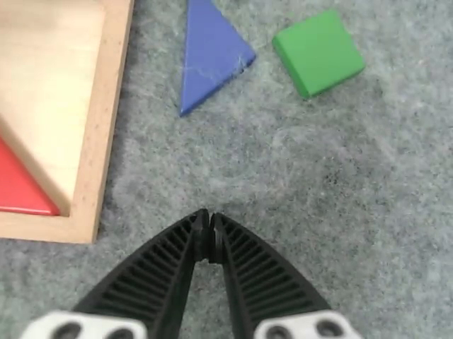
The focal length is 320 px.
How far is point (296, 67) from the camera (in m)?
0.162
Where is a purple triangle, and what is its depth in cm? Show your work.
Location: (209, 49)
Opposite edges: (184, 57), (251, 62)
Size in pixels = √((251 - 184)² + (62 - 57)²) = 67 px
Physical size ≈ 3.4 cm
Distance = focal length × physical size / size in pixels = 320 × 3.4 / 67 = 16.2 cm
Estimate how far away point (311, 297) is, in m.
0.085
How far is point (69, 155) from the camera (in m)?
0.141
